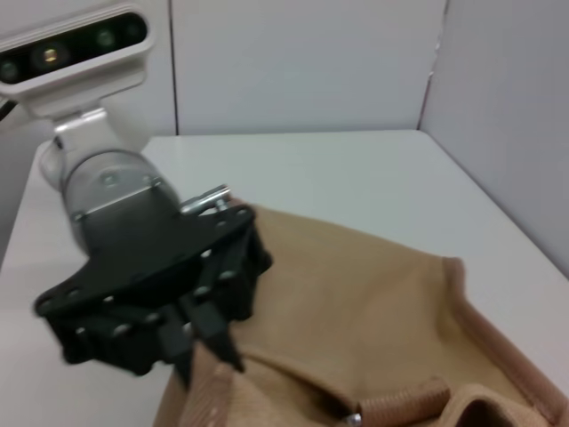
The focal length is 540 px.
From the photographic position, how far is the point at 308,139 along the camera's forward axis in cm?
84.9

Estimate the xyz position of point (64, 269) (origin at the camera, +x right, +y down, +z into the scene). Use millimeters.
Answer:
(-232, 56, 557)

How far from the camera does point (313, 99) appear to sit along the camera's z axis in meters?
0.849

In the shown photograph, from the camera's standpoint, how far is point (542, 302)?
22.77 inches

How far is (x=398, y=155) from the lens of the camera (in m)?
0.829

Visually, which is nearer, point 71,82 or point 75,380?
point 71,82

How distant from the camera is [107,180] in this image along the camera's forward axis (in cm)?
31.3

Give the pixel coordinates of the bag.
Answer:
(356, 303)

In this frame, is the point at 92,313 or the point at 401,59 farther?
the point at 401,59

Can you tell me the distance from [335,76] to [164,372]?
541 mm

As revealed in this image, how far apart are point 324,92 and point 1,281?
526 mm

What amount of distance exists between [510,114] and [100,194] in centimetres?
56.2

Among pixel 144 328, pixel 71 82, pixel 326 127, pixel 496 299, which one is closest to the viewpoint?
pixel 144 328

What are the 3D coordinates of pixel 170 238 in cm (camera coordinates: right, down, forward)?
(-5.7, 1.1, 25.4)

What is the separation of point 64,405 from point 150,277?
0.264 m

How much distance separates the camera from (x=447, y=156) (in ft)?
2.756

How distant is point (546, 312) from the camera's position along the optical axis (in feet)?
1.856

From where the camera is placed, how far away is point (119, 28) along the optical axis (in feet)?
0.971
